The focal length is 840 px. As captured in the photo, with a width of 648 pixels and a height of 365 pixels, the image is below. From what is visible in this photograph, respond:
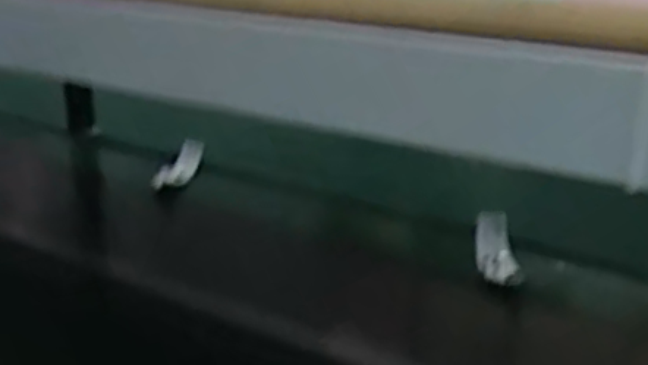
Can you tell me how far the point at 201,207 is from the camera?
5.882ft

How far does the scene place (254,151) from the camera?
158.8 cm

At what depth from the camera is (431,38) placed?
0.307m

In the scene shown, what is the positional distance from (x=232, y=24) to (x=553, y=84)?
0.508 ft

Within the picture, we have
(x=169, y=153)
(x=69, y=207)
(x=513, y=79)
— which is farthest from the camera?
(x=69, y=207)

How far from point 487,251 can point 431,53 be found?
954mm

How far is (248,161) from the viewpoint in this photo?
1613mm

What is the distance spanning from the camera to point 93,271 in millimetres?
1261

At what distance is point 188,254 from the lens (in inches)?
76.76

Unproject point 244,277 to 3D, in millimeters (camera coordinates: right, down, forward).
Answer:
(-188, 225, 1969)

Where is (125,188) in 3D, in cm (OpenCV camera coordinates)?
(-43.9, 1.4, 186.5)

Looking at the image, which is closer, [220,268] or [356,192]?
[356,192]

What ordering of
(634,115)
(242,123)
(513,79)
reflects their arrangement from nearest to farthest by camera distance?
(634,115)
(513,79)
(242,123)

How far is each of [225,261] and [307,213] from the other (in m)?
0.322

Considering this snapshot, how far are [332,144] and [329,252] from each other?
383 mm

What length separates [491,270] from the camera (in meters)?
1.212

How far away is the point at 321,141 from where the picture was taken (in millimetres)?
1503

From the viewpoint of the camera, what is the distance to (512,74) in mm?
295

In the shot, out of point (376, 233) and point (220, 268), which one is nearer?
point (376, 233)

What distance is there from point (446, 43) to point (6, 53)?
314 mm

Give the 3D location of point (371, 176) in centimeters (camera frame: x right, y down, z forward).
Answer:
(8.9, -1.1, 156.6)

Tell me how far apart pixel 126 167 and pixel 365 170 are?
1.856ft

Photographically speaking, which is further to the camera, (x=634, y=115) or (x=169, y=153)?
(x=169, y=153)
